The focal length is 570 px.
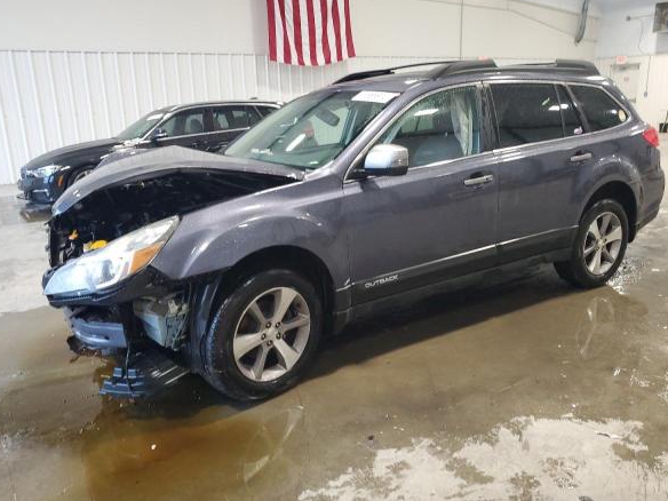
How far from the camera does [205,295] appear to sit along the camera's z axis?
9.01 feet

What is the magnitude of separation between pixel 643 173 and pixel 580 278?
0.98m

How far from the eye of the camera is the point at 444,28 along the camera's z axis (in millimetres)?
17094

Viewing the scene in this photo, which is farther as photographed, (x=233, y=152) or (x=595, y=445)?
(x=233, y=152)

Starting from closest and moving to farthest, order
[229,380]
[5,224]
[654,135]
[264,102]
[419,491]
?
1. [419,491]
2. [229,380]
3. [654,135]
4. [5,224]
5. [264,102]

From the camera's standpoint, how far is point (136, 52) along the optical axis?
11.8m

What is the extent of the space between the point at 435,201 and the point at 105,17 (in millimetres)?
10409

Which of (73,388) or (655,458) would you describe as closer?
(655,458)

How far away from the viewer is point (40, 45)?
10.8m

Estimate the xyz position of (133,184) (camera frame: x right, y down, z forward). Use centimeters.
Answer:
(-99, -33, 281)

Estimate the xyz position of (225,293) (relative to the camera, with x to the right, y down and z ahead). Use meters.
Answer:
(-0.53, 0.21, 2.80)

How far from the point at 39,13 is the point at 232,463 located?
36.2 feet

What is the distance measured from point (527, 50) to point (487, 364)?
19519mm

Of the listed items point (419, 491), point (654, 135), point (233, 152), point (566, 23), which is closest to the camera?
point (419, 491)

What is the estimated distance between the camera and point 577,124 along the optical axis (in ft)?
13.6

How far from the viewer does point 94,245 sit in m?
2.88

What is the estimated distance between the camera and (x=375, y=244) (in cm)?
323

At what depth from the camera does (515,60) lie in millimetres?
19653

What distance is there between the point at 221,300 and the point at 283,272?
0.35 meters

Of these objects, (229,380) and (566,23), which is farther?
(566,23)

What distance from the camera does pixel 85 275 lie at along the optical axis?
2.65 m

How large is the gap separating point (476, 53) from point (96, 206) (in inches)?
688

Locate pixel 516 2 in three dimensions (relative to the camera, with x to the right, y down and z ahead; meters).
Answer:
(6.14, -8.33, 19.13)
